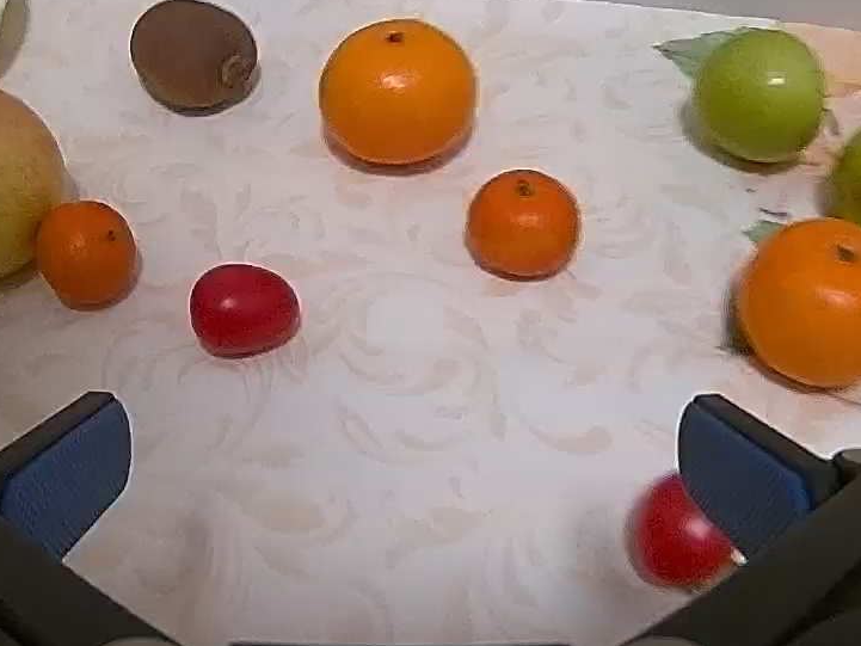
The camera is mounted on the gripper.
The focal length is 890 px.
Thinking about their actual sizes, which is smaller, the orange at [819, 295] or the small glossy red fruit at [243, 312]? The small glossy red fruit
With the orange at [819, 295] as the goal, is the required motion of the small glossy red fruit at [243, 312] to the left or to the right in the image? Right
